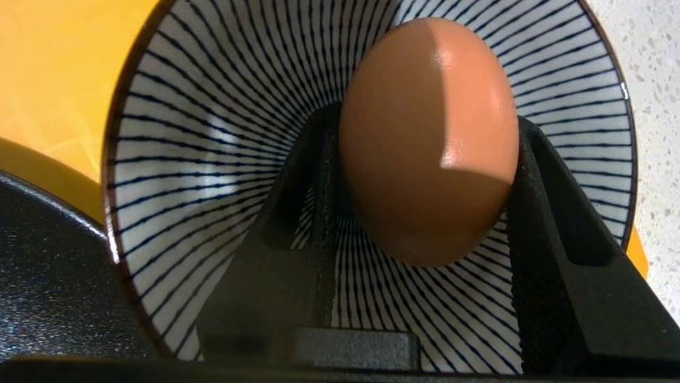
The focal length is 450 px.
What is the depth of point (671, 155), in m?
0.217
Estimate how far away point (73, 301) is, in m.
0.101
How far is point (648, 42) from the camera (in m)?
0.214
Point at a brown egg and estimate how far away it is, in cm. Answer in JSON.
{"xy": [443, 122], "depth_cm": 9.3}
